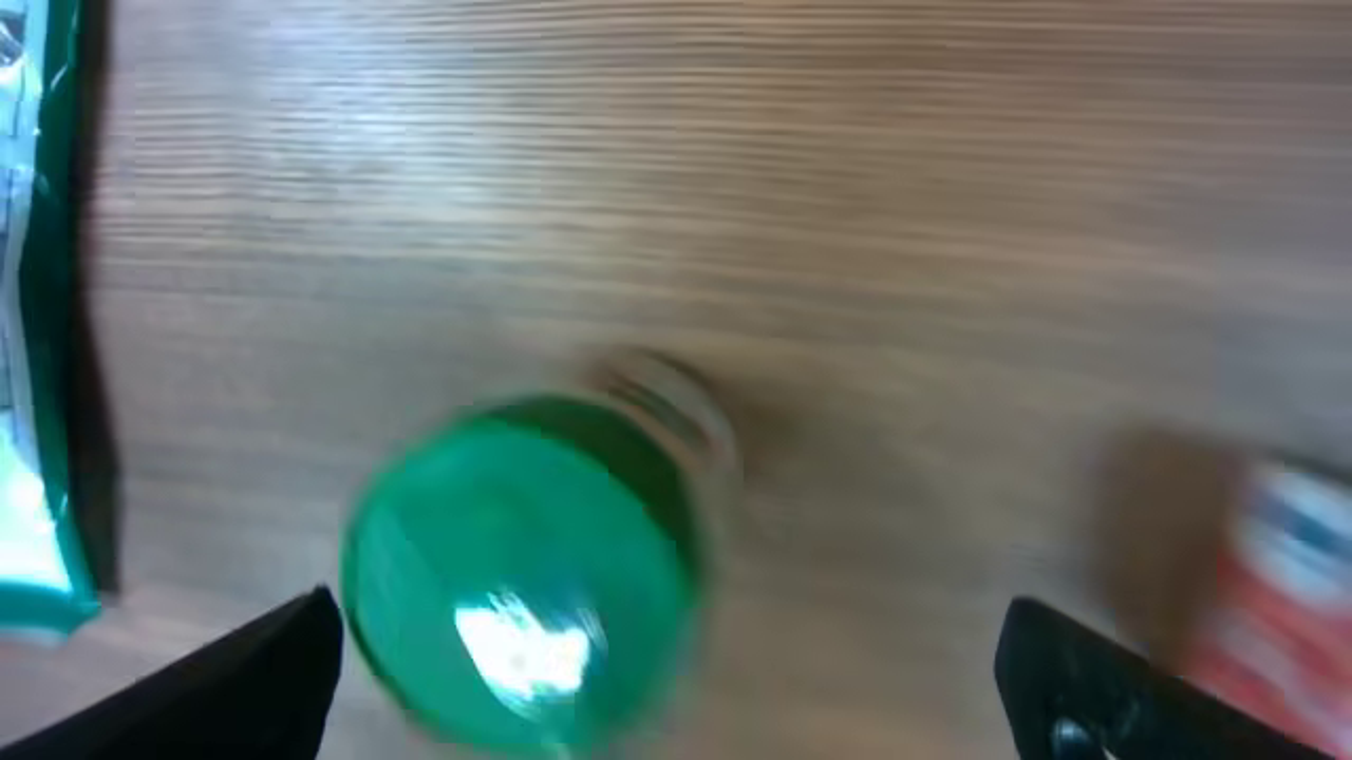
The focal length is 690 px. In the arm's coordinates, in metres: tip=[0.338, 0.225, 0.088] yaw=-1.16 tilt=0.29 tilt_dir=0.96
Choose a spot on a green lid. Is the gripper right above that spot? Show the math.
Green lid: pixel (522, 562)
Going straight down, the gripper lands at: (689, 561)
Gap right in the image ~ -0.027 m
Gap up in the image ~ 0.000 m
Image right, in the arm's axes = (cos(yaw), sin(yaw)) = (cos(-1.16), sin(-1.16)) = (0.399, -0.917)
Image up, in the arm's axes = (-sin(yaw), cos(yaw)) = (0.917, 0.399)
Move = gap right * image right + gap up * image up = -0.027 * (0.399, -0.917) + 0.000 * (0.917, 0.399) = (-0.011, 0.025) m
Target = tip + move = (0.338, 0.225) + (-0.011, 0.025) = (0.327, 0.250) m
Length of the move = sqrt((-0.011)**2 + 0.025**2) = 0.027 m
Lined up (within 0.02 m)? 0.027 >= 0.02, so no
